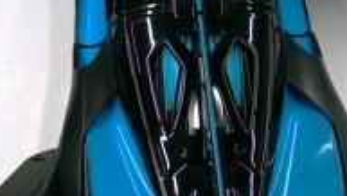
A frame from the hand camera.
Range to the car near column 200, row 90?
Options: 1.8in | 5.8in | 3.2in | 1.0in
3.2in
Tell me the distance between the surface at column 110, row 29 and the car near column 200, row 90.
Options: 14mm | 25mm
25mm
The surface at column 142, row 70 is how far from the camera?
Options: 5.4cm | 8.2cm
8.2cm
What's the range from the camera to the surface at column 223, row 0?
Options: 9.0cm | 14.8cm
9.0cm
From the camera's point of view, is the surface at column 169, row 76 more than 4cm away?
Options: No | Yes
Yes
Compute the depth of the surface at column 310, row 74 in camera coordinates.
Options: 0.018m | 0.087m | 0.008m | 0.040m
0.087m
